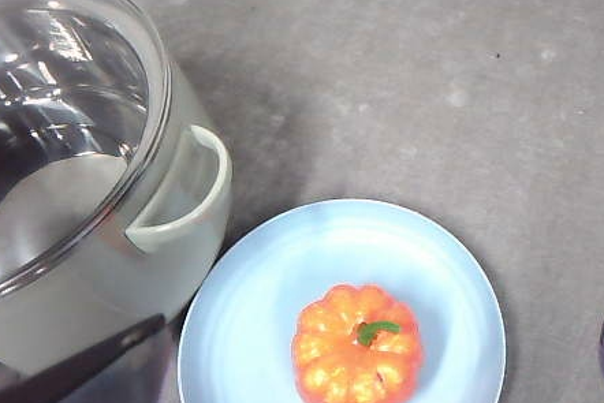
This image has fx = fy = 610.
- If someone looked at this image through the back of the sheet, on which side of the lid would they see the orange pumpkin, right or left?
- Left.
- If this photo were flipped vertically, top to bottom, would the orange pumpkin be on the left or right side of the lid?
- Right.
